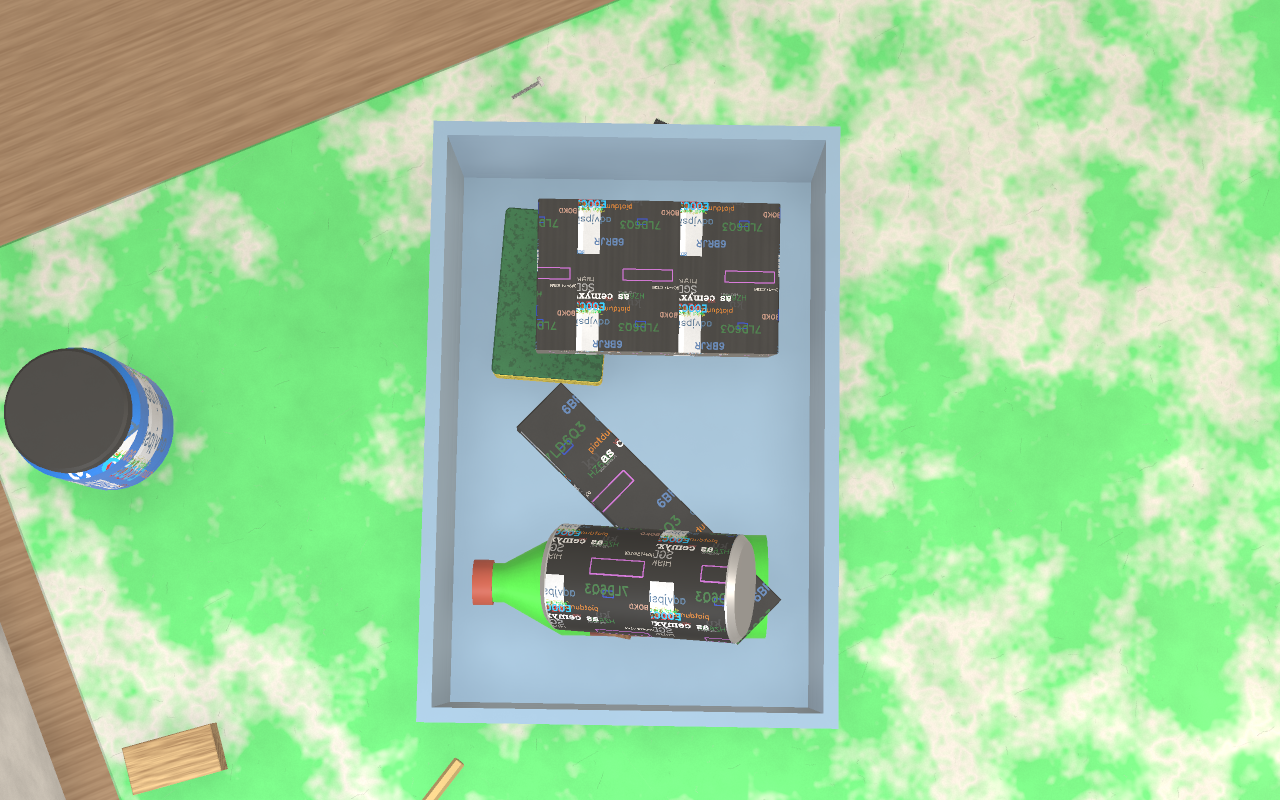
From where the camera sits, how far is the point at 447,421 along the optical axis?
128.9 centimetres

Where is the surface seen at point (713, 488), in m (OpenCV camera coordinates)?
(0.050, 0.061, 1.351)

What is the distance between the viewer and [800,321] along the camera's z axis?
136.5cm

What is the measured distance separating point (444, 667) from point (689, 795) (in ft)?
0.62

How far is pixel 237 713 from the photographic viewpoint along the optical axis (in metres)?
1.34

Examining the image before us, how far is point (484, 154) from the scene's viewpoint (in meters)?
1.31

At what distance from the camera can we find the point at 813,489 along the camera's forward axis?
1.32m

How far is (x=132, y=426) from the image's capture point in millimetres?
1262

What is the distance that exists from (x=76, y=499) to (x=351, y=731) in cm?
24.8

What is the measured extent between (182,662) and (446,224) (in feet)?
1.16

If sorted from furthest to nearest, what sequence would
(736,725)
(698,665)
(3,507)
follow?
(3,507) → (698,665) → (736,725)

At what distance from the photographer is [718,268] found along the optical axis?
1282 millimetres

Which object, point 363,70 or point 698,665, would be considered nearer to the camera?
point 698,665

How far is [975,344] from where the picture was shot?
1366 millimetres

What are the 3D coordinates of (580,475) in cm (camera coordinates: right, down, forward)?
(-3.7, 4.7, 123.4)

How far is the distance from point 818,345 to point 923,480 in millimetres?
134

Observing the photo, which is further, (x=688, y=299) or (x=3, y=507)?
(x=3, y=507)
